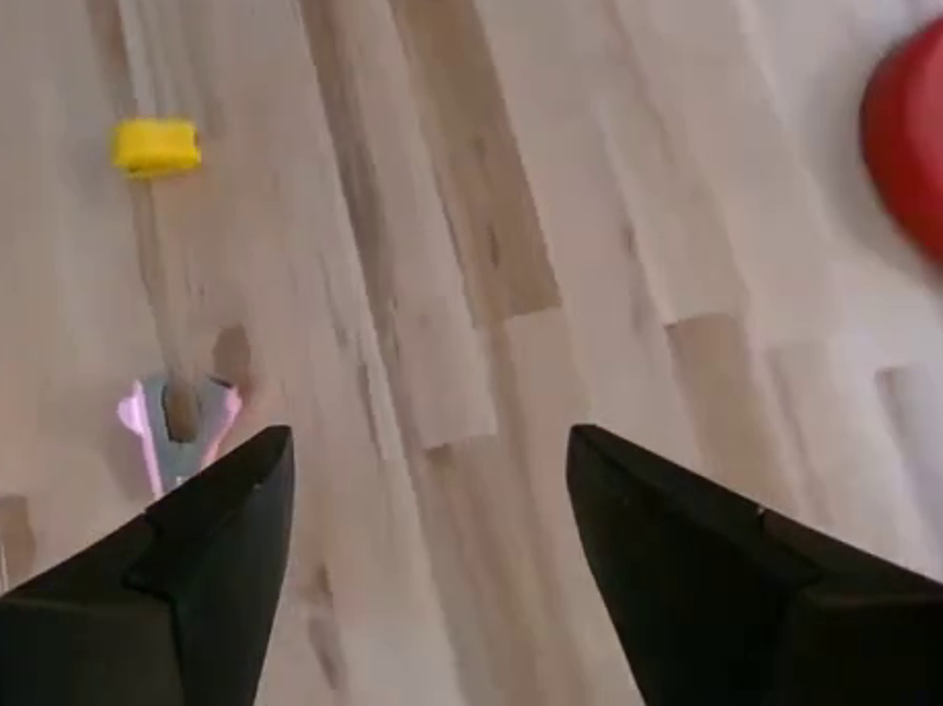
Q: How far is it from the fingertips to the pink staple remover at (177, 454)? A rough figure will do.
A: 8 inches.
